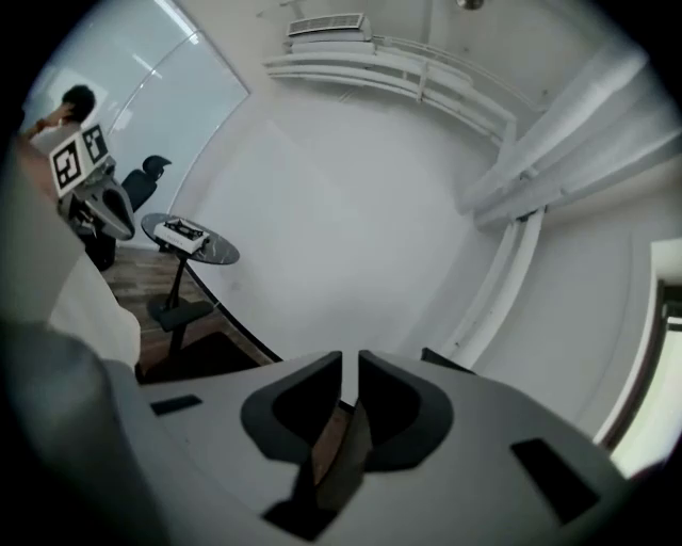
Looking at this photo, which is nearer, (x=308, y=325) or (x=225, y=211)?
(x=308, y=325)

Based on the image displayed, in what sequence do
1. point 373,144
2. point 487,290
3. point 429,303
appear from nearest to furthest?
point 487,290 → point 429,303 → point 373,144

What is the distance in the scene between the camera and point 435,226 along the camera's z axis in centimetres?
119.2

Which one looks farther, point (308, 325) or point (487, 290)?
point (308, 325)

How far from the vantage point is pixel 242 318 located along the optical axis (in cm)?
140.4

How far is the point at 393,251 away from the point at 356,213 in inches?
17.09

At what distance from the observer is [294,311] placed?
1.33 metres

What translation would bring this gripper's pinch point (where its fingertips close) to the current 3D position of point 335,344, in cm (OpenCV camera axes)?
(-7.9, 57.6, 116.8)

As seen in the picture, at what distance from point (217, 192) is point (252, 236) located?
890 mm

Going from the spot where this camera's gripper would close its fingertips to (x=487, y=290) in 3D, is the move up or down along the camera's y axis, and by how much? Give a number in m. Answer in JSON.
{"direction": "down", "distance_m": 0.069}

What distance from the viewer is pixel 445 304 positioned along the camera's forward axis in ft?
3.79

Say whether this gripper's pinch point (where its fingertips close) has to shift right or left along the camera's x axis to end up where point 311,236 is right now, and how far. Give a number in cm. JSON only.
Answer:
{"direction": "left", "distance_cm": 28.0}

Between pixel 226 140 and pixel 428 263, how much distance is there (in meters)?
2.76

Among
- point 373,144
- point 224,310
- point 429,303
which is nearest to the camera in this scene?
point 429,303

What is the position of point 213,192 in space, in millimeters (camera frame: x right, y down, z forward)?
(-1637, -965, 1551)

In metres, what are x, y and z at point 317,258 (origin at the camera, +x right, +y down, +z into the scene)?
(-0.236, -0.096, 1.323)

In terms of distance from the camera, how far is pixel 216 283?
4.795 ft

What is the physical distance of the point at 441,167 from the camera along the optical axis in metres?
1.19

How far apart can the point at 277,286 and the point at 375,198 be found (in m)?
1.14

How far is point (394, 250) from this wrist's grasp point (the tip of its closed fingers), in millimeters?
1216

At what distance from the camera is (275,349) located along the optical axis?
1.35 meters

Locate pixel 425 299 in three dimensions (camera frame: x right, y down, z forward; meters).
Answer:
(0.636, 0.230, 1.185)

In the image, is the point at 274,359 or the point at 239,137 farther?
the point at 239,137

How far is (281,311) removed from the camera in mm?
1350

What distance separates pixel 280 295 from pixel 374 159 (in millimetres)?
1496

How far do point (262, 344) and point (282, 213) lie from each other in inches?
49.59

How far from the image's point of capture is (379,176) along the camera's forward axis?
127.1 centimetres
